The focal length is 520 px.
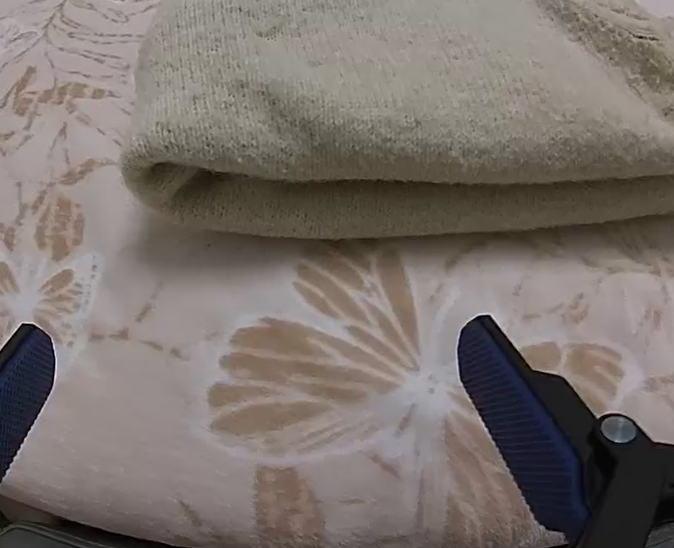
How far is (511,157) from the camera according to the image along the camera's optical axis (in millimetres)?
170

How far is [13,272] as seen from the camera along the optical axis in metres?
0.185

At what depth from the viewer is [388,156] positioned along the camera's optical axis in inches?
6.54

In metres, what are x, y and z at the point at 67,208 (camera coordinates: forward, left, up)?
(0.202, 0.116, 0.025)

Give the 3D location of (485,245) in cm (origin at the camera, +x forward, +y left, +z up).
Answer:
(20.0, -5.9, 1.0)

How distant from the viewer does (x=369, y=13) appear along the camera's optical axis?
0.188 metres

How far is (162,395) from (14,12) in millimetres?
329

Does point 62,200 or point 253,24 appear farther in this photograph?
point 62,200

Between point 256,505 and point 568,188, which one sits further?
point 568,188

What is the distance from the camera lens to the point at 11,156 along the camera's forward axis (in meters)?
0.217

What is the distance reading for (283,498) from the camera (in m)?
0.163

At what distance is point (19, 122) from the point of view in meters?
0.230

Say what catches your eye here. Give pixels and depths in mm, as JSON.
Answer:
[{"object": "beige knit sweater", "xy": [411, 82], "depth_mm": 172}]

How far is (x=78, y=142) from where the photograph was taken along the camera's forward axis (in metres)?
0.223

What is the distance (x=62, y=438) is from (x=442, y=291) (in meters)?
0.147

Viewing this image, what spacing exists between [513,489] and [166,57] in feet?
0.639

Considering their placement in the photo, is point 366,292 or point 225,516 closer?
point 225,516

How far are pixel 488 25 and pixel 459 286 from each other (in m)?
0.104
